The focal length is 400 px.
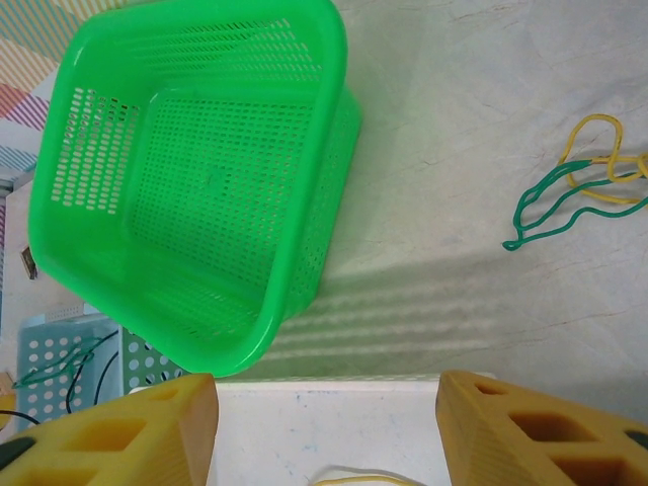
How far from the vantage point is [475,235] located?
0.884 feet

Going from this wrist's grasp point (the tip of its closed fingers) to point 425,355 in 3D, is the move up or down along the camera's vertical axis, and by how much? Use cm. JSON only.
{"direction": "down", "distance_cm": 4.3}

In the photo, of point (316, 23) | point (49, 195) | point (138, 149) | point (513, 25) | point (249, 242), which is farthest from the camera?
point (138, 149)

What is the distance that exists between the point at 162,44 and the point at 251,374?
12.78 inches

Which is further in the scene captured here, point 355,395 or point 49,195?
point 49,195

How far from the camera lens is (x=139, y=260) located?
0.438 m

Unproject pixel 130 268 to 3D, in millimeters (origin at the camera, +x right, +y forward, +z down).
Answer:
(-196, 411, 25)

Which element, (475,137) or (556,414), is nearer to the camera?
(556,414)

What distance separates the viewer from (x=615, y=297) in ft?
0.734

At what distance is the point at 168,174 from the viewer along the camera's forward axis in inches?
18.02

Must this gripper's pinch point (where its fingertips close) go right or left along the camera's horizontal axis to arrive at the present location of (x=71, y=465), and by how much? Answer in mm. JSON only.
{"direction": "left", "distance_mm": 38}

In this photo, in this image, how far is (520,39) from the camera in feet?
0.871

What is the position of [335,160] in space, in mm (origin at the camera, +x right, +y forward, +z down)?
(12, 292, -61)

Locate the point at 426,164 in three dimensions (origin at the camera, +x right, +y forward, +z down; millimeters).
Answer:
(79, 294, -59)

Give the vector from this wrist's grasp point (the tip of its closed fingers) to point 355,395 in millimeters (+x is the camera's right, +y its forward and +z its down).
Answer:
(27, 211, 81)

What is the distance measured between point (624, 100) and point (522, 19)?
0.086 metres

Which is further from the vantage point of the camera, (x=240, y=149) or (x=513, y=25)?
(x=240, y=149)

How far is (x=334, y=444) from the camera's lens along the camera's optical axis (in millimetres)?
309

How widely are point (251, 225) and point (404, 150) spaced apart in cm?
16.1

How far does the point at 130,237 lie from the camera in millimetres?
487

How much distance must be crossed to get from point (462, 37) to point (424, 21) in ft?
0.118

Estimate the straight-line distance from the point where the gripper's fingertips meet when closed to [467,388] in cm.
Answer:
3.2

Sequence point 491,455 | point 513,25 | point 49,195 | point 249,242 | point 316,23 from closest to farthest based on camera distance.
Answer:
point 491,455, point 316,23, point 513,25, point 249,242, point 49,195

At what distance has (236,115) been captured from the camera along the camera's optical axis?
0.405m

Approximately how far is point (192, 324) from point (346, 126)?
192 millimetres

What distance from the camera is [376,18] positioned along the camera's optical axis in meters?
0.330

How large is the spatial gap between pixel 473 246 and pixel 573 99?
0.109m
